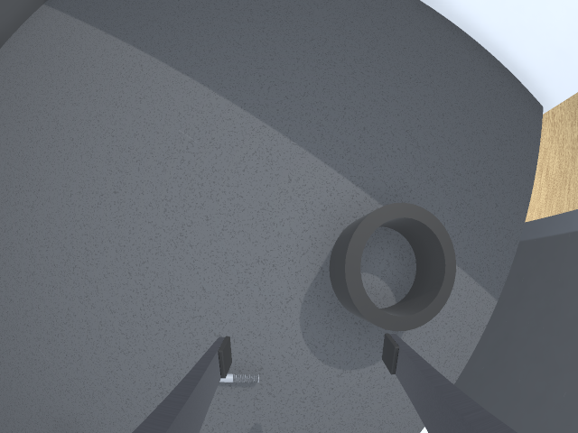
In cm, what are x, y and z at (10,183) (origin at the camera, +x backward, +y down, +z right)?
(-22.0, -4.1, -34.2)

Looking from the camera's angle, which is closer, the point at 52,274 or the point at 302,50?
the point at 52,274

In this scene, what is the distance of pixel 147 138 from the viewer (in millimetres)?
246

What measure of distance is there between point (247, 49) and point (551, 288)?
28.39 inches

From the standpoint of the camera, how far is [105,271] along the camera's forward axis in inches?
8.63

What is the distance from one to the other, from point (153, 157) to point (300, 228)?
0.156 m

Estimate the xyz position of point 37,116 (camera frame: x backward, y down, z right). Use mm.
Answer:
(-238, -127, -321)

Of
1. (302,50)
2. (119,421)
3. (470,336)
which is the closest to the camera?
(119,421)

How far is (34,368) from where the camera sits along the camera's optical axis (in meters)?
0.187

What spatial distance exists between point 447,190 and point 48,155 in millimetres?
449

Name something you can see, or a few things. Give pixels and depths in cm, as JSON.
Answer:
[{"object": "bolt", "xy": [240, 378], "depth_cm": 20.7}]

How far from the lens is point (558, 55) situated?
231 millimetres

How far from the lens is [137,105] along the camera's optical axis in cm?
25.2

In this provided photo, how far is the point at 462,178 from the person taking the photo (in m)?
0.271

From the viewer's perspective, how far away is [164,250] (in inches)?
9.02

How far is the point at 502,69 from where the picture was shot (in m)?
0.323

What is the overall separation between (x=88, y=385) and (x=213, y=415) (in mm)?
135

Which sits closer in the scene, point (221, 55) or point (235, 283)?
point (235, 283)
